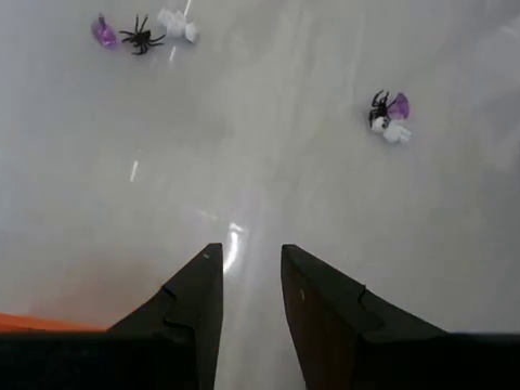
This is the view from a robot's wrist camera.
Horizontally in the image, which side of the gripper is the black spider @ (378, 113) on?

right

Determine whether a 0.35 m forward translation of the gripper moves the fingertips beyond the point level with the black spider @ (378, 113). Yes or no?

yes

